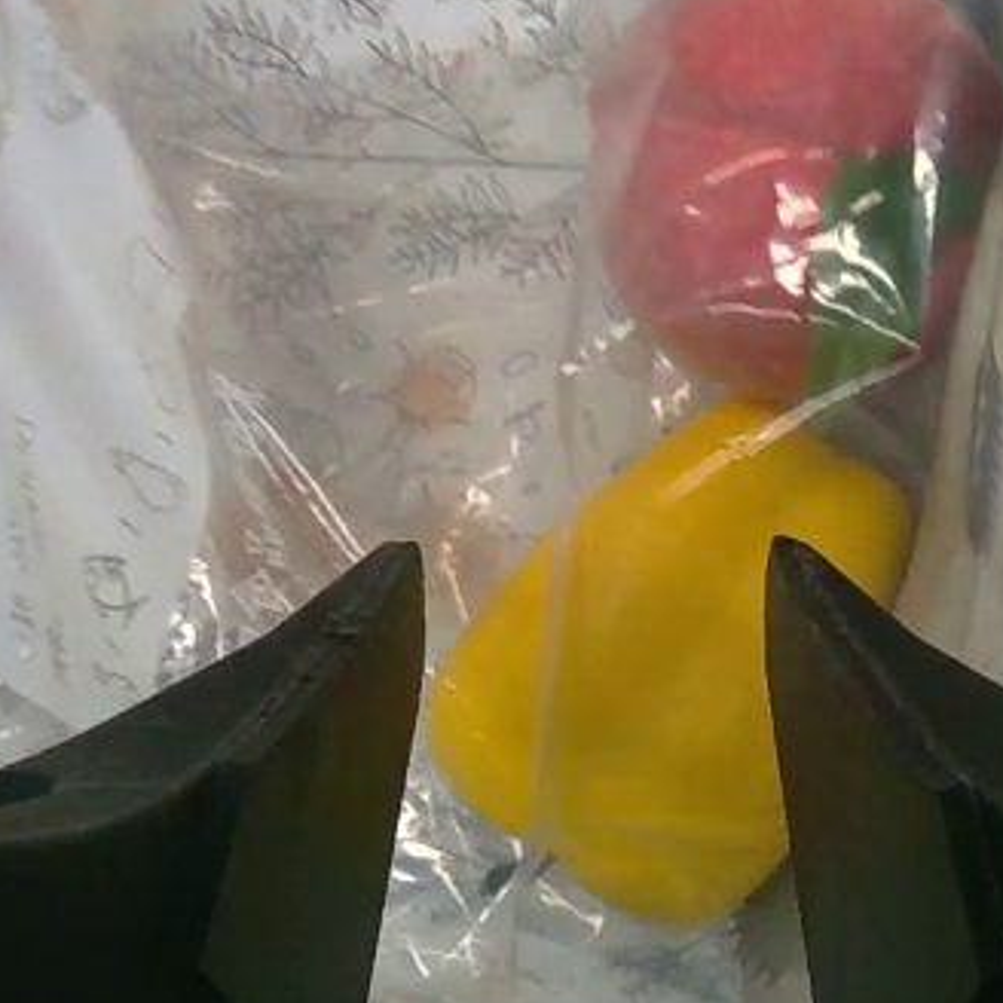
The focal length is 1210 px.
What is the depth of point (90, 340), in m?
0.190
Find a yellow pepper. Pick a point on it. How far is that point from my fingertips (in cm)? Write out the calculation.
Where the fingertips would meet: pixel (592, 571), depth ≈ 14.9 cm
Yellow pepper: pixel (597, 701), depth ≈ 18.5 cm
Forward = object depth - fingertip depth = 18.5 - 14.9 = 3.6 cm
Right of the fingertips ≈ 0.0 cm
Down from the fingertips ≈ 2.5 cm
Straight-line distance = sqrt(forward^2 + right^2 + down^2) = sqrt(3.6^2 + 0.0^2 + 2.5^2) = 4.4 cm
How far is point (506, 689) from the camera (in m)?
0.191
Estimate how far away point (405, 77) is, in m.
0.265
